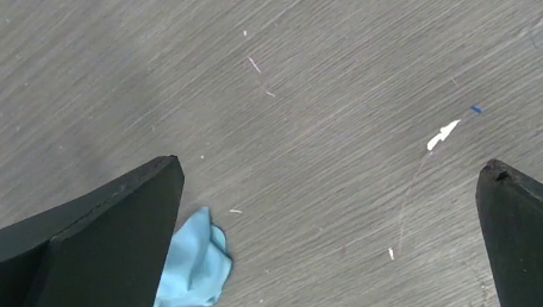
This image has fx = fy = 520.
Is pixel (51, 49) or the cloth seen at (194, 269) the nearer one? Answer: cloth seen at (194, 269)
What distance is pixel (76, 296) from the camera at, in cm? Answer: 9.9
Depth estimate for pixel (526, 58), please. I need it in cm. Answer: 30.5
